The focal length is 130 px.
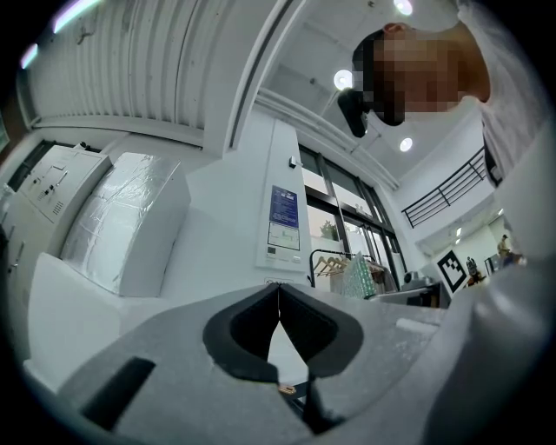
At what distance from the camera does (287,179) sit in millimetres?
1590

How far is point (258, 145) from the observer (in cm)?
177.6

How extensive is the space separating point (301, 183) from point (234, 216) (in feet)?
3.29

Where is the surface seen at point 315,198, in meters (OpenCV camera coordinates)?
(0.631, -0.361, 2.115)

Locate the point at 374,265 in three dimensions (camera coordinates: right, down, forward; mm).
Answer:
(976, 456, 1107)

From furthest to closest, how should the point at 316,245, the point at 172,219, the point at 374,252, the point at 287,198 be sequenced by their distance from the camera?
the point at 374,252
the point at 316,245
the point at 287,198
the point at 172,219

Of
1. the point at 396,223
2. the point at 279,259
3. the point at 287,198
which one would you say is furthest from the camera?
the point at 396,223

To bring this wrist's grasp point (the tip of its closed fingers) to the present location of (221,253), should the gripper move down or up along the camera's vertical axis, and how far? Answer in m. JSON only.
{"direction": "down", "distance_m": 0.180}

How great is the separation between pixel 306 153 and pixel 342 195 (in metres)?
1.58

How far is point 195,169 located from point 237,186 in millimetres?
452

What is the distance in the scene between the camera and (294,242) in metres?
1.15

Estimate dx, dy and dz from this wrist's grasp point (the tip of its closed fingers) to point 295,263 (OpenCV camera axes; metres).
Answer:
(0.140, 0.305, 0.933)

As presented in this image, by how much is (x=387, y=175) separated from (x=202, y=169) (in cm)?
616.8

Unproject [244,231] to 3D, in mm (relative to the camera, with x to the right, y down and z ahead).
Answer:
(-267, 91, 1036)

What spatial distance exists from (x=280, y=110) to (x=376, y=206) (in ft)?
13.46

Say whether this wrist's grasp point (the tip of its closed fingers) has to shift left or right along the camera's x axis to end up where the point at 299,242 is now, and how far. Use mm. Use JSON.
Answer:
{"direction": "right", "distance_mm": 188}

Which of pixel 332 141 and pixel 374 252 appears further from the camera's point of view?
pixel 332 141

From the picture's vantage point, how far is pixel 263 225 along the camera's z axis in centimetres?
109.8

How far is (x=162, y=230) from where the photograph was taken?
0.53m

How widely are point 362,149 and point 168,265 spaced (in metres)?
5.18

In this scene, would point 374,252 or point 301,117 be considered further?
point 301,117

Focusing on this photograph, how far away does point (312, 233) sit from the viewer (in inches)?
72.50

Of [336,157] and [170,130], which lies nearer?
[170,130]

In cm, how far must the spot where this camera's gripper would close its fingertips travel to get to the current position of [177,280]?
88.5

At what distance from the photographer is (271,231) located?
109.9 centimetres

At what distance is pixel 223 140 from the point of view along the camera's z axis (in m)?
1.15

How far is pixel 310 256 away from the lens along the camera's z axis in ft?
3.76
